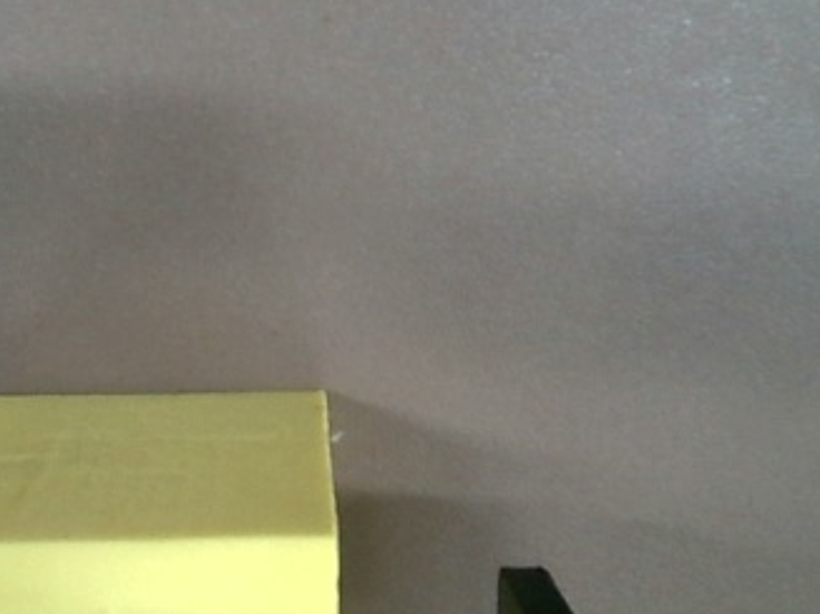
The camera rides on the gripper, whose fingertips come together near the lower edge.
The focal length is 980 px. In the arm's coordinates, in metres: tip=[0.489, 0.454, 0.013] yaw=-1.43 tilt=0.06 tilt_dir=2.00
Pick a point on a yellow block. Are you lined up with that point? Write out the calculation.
Yellow block: at (109, 605)
Where the gripper would land: (211, 587)
Error right in the image ≈ -0.006 m
Error up in the image ≈ 0.023 m
Image right, in the arm's axes = (cos(yaw), sin(yaw)) = (cos(-1.43), sin(-1.43)) = (0.140, -0.990)
Image up, in the arm's axes = (-sin(yaw), cos(yaw)) = (0.990, 0.140)
Move = error right * image right + error up * image up = -0.006 * (0.140, -0.990) + 0.023 * (0.990, 0.140) = (0.022, 0.009) m
Goal = tip + move = (0.489, 0.454) + (0.022, 0.009) = (0.511, 0.463) m
Length of the move = sqrt(0.022^2 + 0.009^2) = 0.024 m
Lined up (within 0.02 m)? 0.024 >= 0.02, so no
